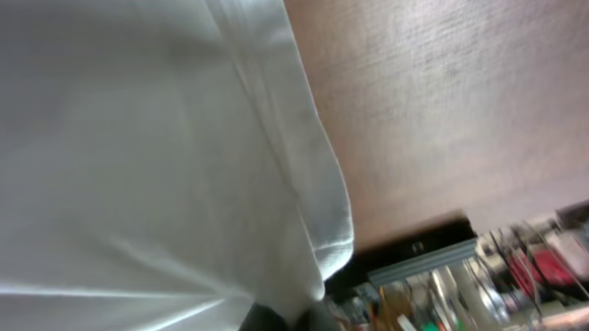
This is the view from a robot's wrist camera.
**How far away does the spot at pixel [72, 100] sit from the point where this was shot? Roughly is fine. Answer in a sentence.**
The estimated depth of the spot at pixel [72, 100] from the camera is 13 centimetres.

**Which is farther away in this picture, the spot at pixel [15, 159] or the spot at pixel [572, 242]? Answer in a sentence.**
For the spot at pixel [15, 159] versus the spot at pixel [572, 242], the deeper object is the spot at pixel [572, 242].

**At what distance from the camera does the spot at pixel [176, 136] appear? Roughly is fine. Answer in a sentence.**
The camera sees the spot at pixel [176, 136] at a depth of 14 centimetres.

**How far away does the spot at pixel [254, 52] sit from the point where this was shot? Roughly is fine. Answer in a sentence.**
The spot at pixel [254, 52] is at a depth of 12 centimetres.

**What's the camera depth reading for the spot at pixel [67, 299]? Roughly is fine. Answer in a sentence.**
The spot at pixel [67, 299] sits 17 centimetres from the camera.

**The spot at pixel [45, 131] closer than 10 centimetres to the lens? Return a boolean.**
false

**Measure the spot at pixel [67, 299] to the spot at pixel [254, 52], straight line. Roughly is fine. Answer in a sentence.**
The spot at pixel [67, 299] and the spot at pixel [254, 52] are 16 centimetres apart.

**Report the point-to-point distance between the spot at pixel [572, 242] and the spot at pixel [45, 131]. Roughly is fine. Answer in a sentence.**
A string stretched from the spot at pixel [572, 242] to the spot at pixel [45, 131] would measure 279 centimetres.

